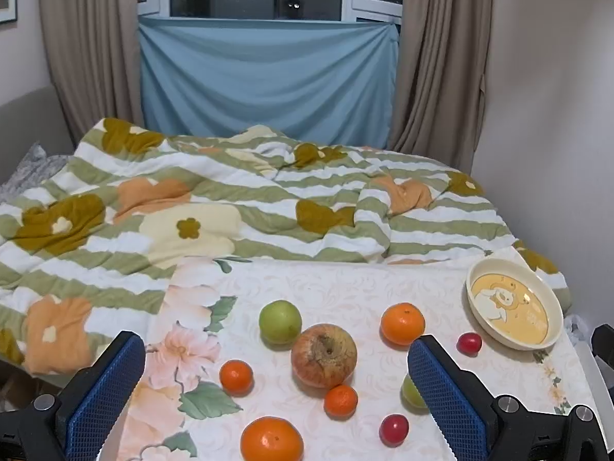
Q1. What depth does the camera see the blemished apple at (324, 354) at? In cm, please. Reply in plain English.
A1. In camera coordinates, the blemished apple at (324, 354) has a depth of 31.0 cm.

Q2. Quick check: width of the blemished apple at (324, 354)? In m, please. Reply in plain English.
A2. The blemished apple at (324, 354) is roughly 0.072 m across.

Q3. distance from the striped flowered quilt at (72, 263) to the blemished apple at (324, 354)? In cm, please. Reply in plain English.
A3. The Euclidean distance from the striped flowered quilt at (72, 263) to the blemished apple at (324, 354) measures 75.4 cm.

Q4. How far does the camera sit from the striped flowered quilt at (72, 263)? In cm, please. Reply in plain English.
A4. From the viewpoint of this photo, the striped flowered quilt at (72, 263) is 74.3 cm away.

